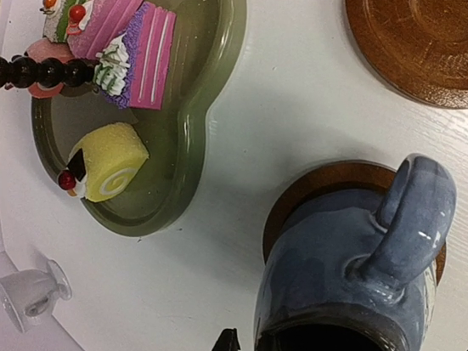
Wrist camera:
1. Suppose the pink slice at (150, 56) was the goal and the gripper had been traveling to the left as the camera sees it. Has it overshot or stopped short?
Stopped short
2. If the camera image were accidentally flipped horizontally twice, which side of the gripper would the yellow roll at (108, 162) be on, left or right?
Left
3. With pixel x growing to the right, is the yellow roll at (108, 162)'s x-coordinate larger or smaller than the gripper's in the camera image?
Smaller
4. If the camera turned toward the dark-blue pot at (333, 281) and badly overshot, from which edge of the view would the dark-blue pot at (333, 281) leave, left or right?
Left
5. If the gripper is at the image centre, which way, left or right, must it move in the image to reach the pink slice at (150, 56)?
Left
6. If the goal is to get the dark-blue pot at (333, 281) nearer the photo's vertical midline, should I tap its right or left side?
Right
